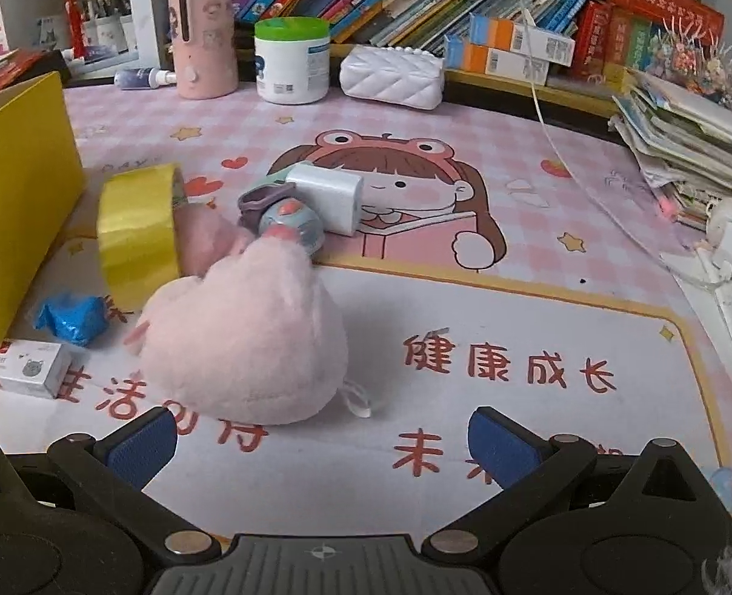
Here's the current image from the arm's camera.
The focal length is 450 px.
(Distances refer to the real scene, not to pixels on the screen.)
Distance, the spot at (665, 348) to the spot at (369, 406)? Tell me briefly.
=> Approximately 22.8 cm.
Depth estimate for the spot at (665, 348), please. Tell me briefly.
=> 28.0 cm from the camera.
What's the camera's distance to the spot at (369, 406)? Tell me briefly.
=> 22.6 cm, roughly.
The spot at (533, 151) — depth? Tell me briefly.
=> 48.4 cm from the camera.
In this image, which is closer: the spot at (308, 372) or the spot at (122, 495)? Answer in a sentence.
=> Pretty sure it's the spot at (122, 495).
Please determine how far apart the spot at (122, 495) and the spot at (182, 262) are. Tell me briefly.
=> Close to 18.2 cm.
